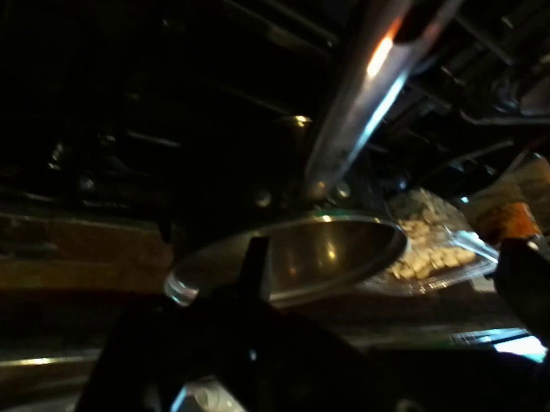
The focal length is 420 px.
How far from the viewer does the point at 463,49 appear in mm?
289

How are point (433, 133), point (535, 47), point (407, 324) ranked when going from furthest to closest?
point (407, 324), point (433, 133), point (535, 47)

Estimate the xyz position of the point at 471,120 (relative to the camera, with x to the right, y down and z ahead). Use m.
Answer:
(0.160, -0.070, 0.332)

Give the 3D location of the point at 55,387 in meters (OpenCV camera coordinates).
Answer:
(-0.205, 0.170, 0.407)

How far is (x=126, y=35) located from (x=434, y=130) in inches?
10.48

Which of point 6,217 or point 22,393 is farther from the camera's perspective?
point 6,217

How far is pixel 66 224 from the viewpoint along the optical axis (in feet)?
1.599

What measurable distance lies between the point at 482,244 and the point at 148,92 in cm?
37.8

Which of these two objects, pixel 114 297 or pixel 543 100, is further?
pixel 114 297

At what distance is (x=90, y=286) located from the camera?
480 millimetres

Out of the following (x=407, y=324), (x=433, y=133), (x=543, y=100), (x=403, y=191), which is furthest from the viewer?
(x=407, y=324)

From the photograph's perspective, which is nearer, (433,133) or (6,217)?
(433,133)

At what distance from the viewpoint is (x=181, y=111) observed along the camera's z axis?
298 millimetres

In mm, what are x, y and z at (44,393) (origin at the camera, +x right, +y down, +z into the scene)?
(-212, 174, 403)

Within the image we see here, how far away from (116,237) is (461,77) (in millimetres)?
412

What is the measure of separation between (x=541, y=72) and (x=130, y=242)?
18.15 inches

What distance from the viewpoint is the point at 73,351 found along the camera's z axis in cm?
40.1

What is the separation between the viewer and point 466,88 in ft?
1.051

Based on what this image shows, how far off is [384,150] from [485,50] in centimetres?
12.7

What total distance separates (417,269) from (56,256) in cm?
40.7

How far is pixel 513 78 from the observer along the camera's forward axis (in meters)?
0.314

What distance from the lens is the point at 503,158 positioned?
1.330 feet

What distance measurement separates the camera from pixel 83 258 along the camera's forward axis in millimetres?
487
